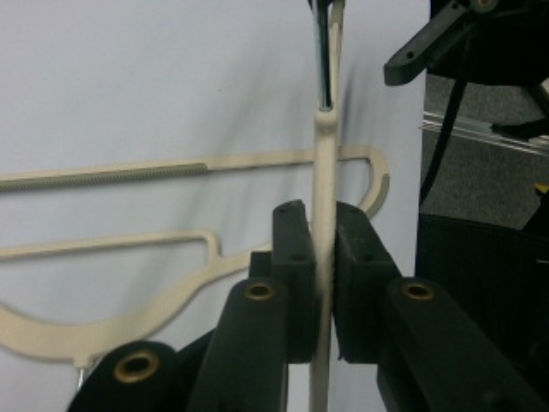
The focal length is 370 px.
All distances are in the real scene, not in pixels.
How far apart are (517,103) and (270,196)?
1505 millimetres

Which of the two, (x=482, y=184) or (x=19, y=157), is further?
(x=482, y=184)

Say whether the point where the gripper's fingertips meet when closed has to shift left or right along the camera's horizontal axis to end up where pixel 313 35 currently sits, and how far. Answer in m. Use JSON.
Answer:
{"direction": "right", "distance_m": 0.026}

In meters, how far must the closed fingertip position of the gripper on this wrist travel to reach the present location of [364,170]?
0.187

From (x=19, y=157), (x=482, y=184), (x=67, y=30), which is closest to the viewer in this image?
(x=19, y=157)

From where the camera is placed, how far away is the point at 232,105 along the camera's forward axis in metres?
0.317

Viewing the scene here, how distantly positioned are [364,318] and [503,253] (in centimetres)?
37.6

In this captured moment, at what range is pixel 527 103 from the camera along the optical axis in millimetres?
1391

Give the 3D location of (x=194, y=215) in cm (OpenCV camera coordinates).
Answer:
(-5.5, 0.6, 25.8)

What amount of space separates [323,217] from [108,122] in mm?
264

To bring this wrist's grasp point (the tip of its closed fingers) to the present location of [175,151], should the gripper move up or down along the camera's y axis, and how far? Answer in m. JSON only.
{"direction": "up", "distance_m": 0.048}

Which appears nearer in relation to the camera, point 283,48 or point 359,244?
point 359,244

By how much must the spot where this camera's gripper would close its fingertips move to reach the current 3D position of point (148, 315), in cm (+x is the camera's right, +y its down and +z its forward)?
(-8.7, 5.7, 10.5)

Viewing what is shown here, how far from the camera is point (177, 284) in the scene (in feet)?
0.751

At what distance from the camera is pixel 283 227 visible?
9.4 centimetres

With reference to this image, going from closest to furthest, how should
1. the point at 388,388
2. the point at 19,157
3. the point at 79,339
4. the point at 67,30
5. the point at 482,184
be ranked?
the point at 388,388 → the point at 79,339 → the point at 19,157 → the point at 67,30 → the point at 482,184

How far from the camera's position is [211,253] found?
240mm

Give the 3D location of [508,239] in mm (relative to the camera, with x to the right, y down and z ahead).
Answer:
(253, 36, 394)

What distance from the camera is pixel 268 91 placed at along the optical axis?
0.329 m

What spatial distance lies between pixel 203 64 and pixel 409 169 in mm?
207

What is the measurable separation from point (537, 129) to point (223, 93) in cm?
128.3

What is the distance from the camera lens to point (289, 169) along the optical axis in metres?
0.284

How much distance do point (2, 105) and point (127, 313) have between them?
0.214m

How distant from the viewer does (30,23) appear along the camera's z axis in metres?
0.362

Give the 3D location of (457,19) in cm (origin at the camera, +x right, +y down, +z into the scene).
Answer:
(8.0, -8.1, 15.9)

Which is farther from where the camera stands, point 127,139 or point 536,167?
point 536,167

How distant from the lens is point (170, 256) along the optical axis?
240 mm
